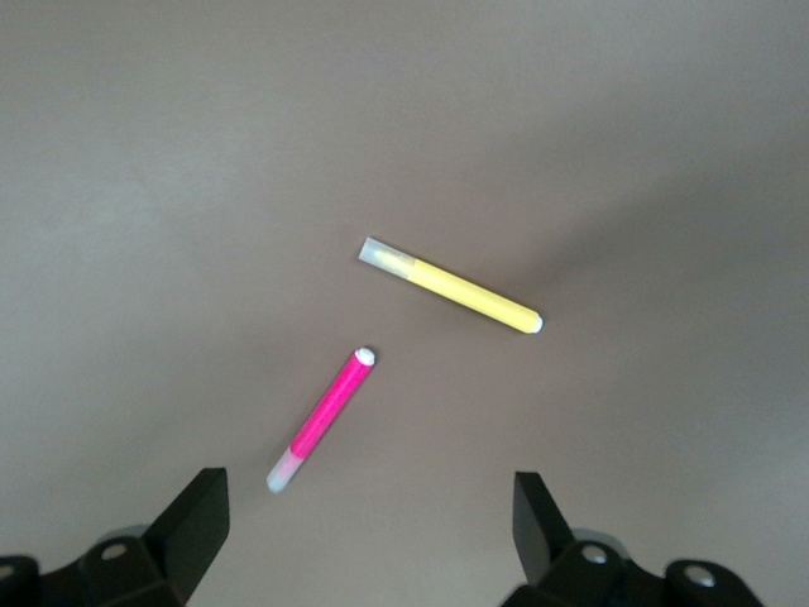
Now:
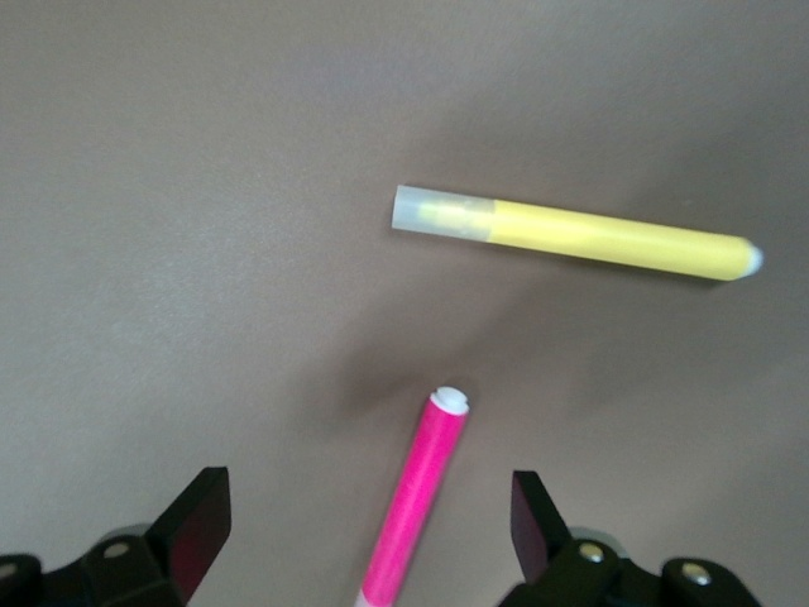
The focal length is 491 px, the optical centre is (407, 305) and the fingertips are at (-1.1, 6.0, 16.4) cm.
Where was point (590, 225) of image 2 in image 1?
[463, 286]
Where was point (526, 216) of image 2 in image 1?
[430, 272]
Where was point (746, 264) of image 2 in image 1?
[534, 327]
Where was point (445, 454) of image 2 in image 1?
[355, 384]
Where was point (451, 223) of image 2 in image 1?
[390, 265]
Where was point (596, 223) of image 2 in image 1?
[466, 286]
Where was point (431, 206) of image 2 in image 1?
[382, 253]
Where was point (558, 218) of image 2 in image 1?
[447, 278]
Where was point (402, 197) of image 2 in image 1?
[368, 244]
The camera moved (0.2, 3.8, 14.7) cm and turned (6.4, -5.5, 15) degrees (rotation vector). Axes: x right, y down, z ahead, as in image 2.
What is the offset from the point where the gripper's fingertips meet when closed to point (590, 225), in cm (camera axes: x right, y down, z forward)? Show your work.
Same point in image 1: (463, 286)
Lens distortion: small
With the camera's turn undone = (463, 286) rotated by (-6.4, 5.5, -15) degrees = (511, 320)
Parallax in y = 320 - 225 = 95 px
Pixels from centre = 320 - 305 = 15 px
Depth = (focal length · move down - pixels from centre · move ahead) / parallax = (491 · 3.8 - 15 · 14.7) / 95 = (1865.8 - 220.5) / 95 = 1645.3 / 95 = 17.3 cm
Right of the camera = (x - centre x) · depth / focal length = (590 - 407) · 17.3 / 491 = 6.4 cm
Down from the camera = (y - centre y) · depth / focal length = (225 - 305) · 17.3 / 491 = -2.8 cm
Offset = (right, down, depth) - fingertips = (6.4, -2.8, 17.3) - (-1.1, 6.0, 16.4) = (7.5, -8.8, 0.9) cm
Would closing now pinch that exact spot? no
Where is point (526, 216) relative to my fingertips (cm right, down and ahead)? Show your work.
Same point in image 1: (430, 272)
Lens distortion: small
With the camera's turn undone = (430, 272) rotated by (-6.4, 5.5, -15) degrees = (475, 315)
Parallax in y = 315 - 216 = 99 px
Pixels from centre = 315 - 305 = 10 px
Depth = (focal length · move down - pixels from centre · move ahead) / parallax = (491 · 3.8 - 10 · 14.7) / 99 = (1865.8 - 147) / 99 = 1718.8 / 99 = 17.4 cm
Right of the camera = (x - centre x) · depth / focal length = (526 - 407) · 17.4 / 491 = 4.2 cm
Down from the camera = (y - centre y) · depth / focal length = (216 - 305) · 17.4 / 491 = -3.2 cm
Offset = (right, down, depth) - fingertips = (4.2, -3.2, 17.4) - (-1.1, 6.0, 16.4) = (5.3, -9.2, 1.0) cm
Would closing now pinch that exact spot? no
